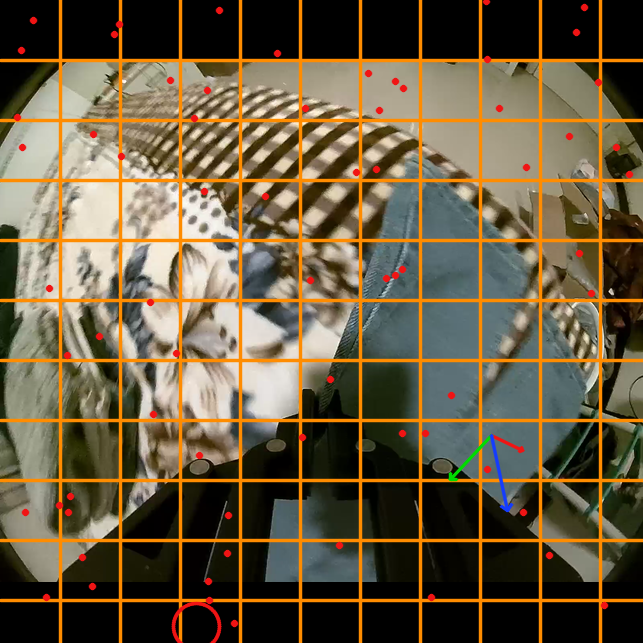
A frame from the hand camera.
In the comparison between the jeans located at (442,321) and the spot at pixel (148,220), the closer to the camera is the jeans located at (442,321).
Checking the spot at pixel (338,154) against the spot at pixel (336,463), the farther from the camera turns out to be the spot at pixel (338,154).
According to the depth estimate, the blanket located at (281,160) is 12.7 cm from the camera.
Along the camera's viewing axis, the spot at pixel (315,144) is 12.4 cm out.
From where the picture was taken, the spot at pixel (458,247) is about 10.9 cm away.
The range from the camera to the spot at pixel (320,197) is 12.6 cm.
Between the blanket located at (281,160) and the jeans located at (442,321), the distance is 13.4 cm.
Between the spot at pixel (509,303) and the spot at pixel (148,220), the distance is 24.6 cm.
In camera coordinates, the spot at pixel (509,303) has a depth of 10.7 cm.
